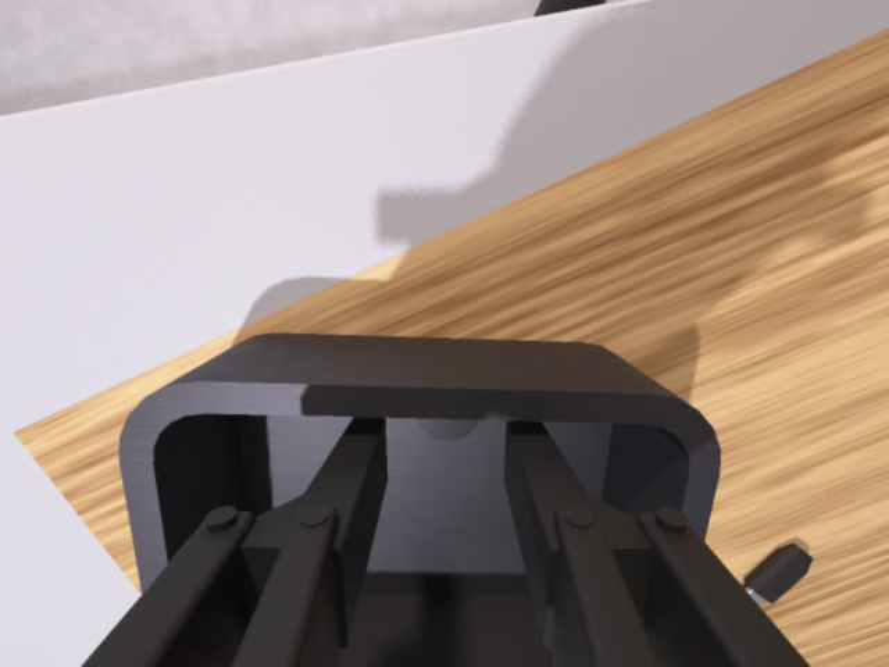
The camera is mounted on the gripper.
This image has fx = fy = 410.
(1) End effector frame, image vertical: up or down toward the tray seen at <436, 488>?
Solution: down
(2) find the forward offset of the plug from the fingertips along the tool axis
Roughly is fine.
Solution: 3 cm
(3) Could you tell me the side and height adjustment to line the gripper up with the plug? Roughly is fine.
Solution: right: 13 cm, down: 7 cm
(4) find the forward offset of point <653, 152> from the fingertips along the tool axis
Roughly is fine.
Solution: 3 cm
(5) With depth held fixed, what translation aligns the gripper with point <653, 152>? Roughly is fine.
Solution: right: 6 cm, up: 8 cm
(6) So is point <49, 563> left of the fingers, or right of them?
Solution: left
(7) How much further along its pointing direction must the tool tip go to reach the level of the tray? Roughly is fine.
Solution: 3 cm
